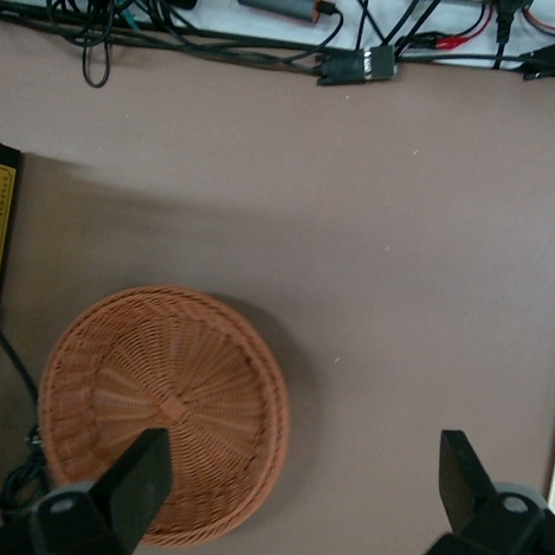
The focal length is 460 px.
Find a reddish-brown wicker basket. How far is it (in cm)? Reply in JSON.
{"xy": [159, 355], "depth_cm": 54.5}
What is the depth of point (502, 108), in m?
0.51
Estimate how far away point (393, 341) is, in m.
0.53
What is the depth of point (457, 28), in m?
0.52
